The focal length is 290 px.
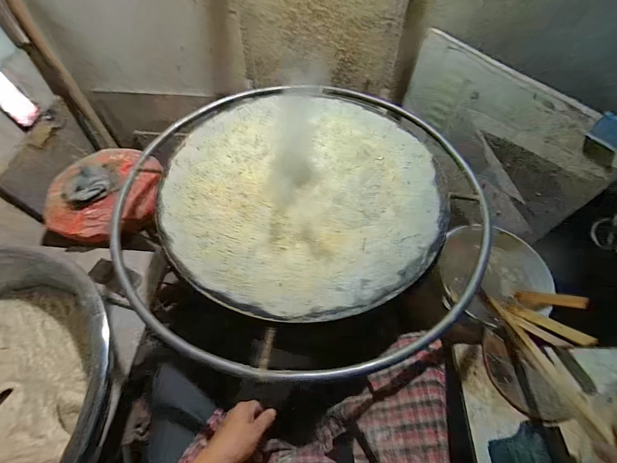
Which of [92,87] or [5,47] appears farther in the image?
[92,87]

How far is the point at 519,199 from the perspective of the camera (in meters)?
0.89

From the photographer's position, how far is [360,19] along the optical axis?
849 millimetres

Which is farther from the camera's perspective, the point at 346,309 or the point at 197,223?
the point at 197,223

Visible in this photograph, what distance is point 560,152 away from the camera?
73.4 centimetres

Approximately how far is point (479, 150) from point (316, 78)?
1.890ft

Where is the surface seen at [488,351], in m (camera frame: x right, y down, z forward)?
(0.394, 0.261, 0.642)

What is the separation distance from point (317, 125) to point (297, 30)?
1.175ft

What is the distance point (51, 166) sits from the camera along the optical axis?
1.01 m

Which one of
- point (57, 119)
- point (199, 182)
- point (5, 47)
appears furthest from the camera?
point (57, 119)

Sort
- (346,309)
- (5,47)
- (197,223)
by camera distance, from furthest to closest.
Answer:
1. (5,47)
2. (197,223)
3. (346,309)

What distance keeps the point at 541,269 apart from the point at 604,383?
275 mm

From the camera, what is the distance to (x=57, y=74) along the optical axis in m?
1.02

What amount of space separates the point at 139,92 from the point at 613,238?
152.5 cm

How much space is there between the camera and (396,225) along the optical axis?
0.61m

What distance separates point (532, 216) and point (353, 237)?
65.4 centimetres

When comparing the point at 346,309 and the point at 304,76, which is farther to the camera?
the point at 304,76

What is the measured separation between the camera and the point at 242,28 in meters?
0.85

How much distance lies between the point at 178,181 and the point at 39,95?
75.9 cm

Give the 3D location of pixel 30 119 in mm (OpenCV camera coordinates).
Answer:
(-888, -357, 938)

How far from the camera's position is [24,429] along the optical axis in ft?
1.82

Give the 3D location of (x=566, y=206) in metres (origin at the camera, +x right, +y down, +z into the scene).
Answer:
(0.683, -0.065, 0.777)

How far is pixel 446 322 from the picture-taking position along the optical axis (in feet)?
1.71
